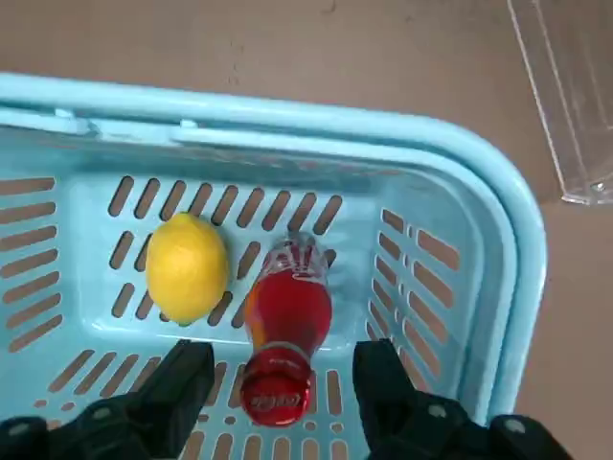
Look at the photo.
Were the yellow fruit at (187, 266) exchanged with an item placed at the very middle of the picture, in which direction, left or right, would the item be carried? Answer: left
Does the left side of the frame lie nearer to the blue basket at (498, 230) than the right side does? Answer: no
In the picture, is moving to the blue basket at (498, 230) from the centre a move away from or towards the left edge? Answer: away from
